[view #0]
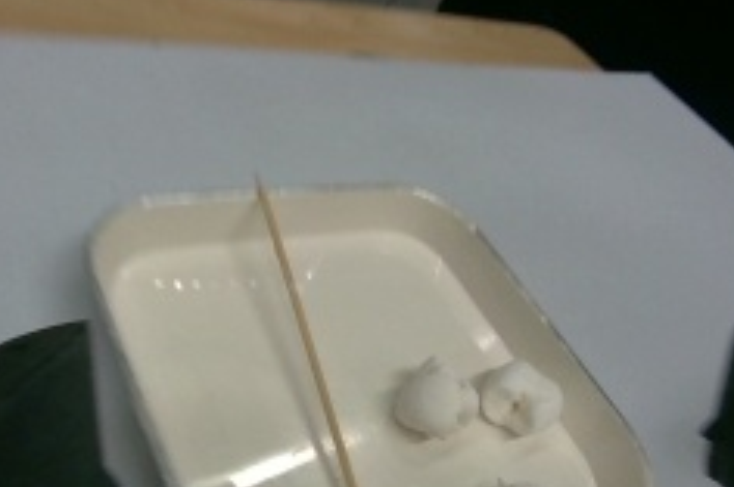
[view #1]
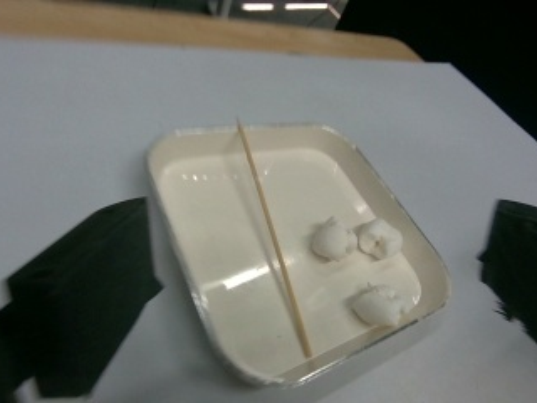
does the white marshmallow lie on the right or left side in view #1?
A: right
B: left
A
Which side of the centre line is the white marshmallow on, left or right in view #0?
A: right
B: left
A
